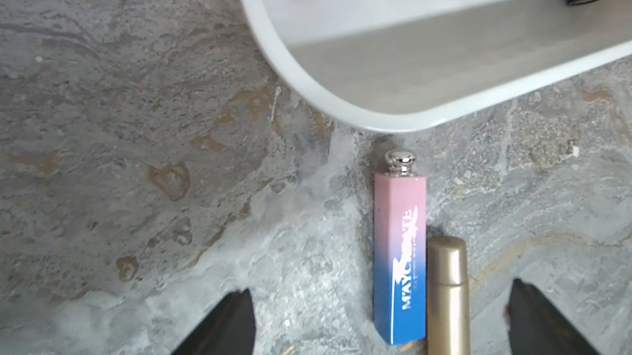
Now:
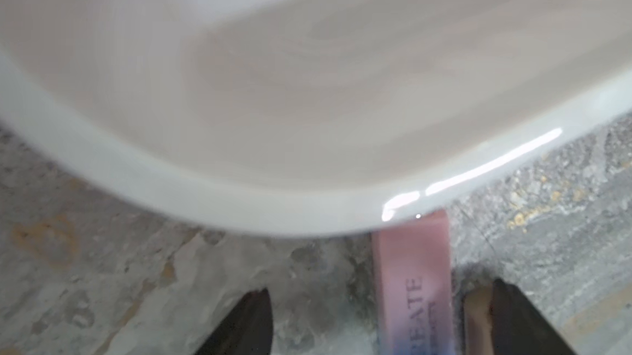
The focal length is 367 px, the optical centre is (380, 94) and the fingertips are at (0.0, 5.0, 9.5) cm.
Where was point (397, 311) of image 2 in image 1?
[396, 234]
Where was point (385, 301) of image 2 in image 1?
[389, 226]
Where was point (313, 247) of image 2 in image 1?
[337, 200]
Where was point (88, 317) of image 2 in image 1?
[188, 237]
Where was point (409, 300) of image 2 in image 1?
[403, 228]
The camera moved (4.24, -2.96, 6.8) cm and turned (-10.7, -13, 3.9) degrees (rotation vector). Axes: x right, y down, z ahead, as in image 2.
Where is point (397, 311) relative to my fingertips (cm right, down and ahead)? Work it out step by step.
Match in image 1: (396, 234)
Lens distortion: small
Corrected for the turn = (396, 234) rotated by (10.7, 13, -3.9) degrees = (486, 159)
Disparity in y = 159 − 311 = -152 px
Pixels from centre = 159 − 94 = 65 px
Depth = (focal length × move down − pixels from centre × move ahead) / disparity = (367 × (-2.96) − 65 × 6.8) / (-152) = (-1086.32 − 442) / (-152) = -1528.32 / (-152) = 10.1 cm
Right of the camera ≈ 0.5 cm
Down from the camera ≈ 5.6 cm
From the fingertips = (right, down, depth) − fingertips = (0.5, 5.6, 10.1) − (0.0, 5.0, 9.5) = (0.5, 0.6, 0.6) cm
Between the fingers? yes
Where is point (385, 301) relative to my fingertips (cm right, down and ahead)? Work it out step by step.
Match in image 1: (389, 226)
Lens distortion: small
Corrected for the turn = (389, 226) rotated by (10.7, 13, -3.9) degrees = (479, 152)
Disparity in y = 152 − 301 = -149 px
Pixels from centre = 152 − 94 = 58 px
Depth = (focal length × move down − pixels from centre × move ahead) / disparity = (367 × (-2.96) − 58 × 6.8) / (-149) = (-1086.32 − 394.4) / (-149) = -1480.72 / (-149) = 9.9 cm
Right of the camera ≈ 0.1 cm
Down from the camera ≈ 5.3 cm
From the fingertips = (right, down, depth) − fingertips = (0.1, 5.3, 9.9) − (0.0, 5.0, 9.5) = (0.1, 0.3, 0.4) cm
Between the fingers? yes
